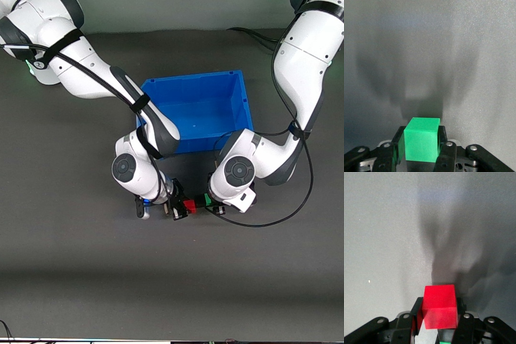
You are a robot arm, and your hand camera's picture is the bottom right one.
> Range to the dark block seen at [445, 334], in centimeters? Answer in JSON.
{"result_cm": 16.4}
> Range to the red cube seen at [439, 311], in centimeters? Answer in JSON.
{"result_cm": 13.2}
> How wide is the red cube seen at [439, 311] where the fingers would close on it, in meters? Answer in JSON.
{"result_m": 0.034}
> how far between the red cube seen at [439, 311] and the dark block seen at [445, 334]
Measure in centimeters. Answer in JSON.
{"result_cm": 5.1}
